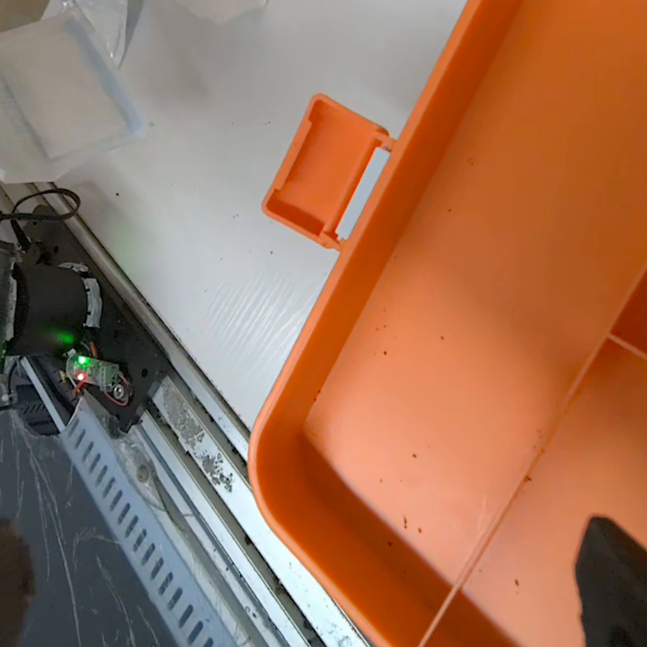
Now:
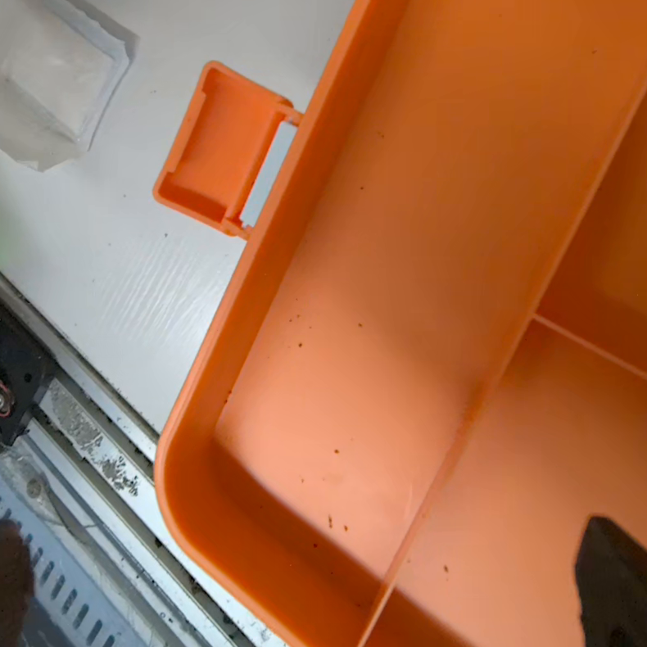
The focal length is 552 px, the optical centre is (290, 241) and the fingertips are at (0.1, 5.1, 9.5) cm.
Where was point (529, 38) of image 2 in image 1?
[625, 74]
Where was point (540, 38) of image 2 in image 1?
[637, 73]
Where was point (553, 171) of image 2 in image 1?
[640, 200]
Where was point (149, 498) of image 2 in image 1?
[242, 493]
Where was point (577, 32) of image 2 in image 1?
out of view
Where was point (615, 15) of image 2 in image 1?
out of view
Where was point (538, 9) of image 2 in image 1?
[636, 46]
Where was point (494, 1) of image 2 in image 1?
[592, 38]
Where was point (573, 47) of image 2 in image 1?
out of view
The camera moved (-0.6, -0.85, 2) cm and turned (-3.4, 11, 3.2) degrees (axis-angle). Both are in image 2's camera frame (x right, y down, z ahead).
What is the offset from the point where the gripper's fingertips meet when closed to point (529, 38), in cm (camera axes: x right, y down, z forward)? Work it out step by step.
In image 1: (625, 74)
Lens distortion: small
With the camera's turn undone = (625, 74) rotated by (3.4, -11, -3.2) degrees = (489, 40)
Disparity in x = 489 - 529 = -40 px
Pixels from centre = 489 - 290 = 199 px
Depth = (focal length * move right - pixels from centre * move ahead) / disparity = (552 * (-0.6) - 199 * 2) / (-40) = (-331.2 - 398) / (-40) = -729.2 / (-40) = 18.2 cm
Right of the camera: about 7.9 cm
Down from the camera: about -6.2 cm
From the fingertips = (right, down, depth) - fingertips = (7.9, -6.2, 18.2) - (0.1, 5.1, 9.5) = (7.8, -11.3, 8.7) cm
Between the fingers? no
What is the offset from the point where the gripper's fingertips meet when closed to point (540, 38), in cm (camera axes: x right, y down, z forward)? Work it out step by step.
In image 1: (637, 73)
Lens distortion: small
With the camera's turn undone = (637, 73) rotated by (3.4, -11, -3.2) degrees = (499, 39)
Disparity in x = 499 - 540 = -41 px
Pixels from centre = 499 - 290 = 209 px
Depth = (focal length * move right - pixels from centre * move ahead) / disparity = (552 * (-0.6) - 209 * 2) / (-41) = (-331.2 - 418) / (-41) = -749.2 / (-41) = 18.3 cm
Right of the camera: about 8.3 cm
Down from the camera: about -6.3 cm
From the fingertips = (right, down, depth) - fingertips = (8.3, -6.3, 18.3) - (0.1, 5.1, 9.5) = (8.2, -11.4, 8.8) cm
Between the fingers? no
